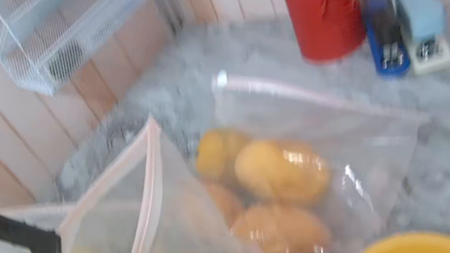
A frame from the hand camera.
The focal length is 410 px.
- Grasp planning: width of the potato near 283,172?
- about 6 cm
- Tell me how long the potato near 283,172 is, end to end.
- about 9 cm
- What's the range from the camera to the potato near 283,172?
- about 39 cm
